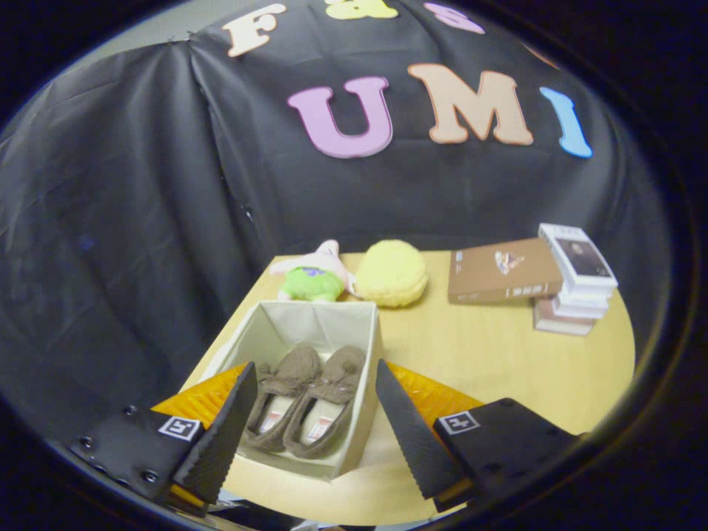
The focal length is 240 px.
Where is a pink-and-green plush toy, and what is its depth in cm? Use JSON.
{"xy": [318, 277], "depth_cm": 53.0}
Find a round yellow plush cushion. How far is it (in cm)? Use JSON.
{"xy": [393, 273], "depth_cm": 47.5}
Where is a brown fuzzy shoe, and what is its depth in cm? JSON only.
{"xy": [321, 417], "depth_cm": 32.6}
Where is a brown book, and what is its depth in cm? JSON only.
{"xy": [501, 271], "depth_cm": 41.4}
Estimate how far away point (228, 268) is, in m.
0.89
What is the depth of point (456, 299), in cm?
45.5
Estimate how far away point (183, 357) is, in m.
0.75
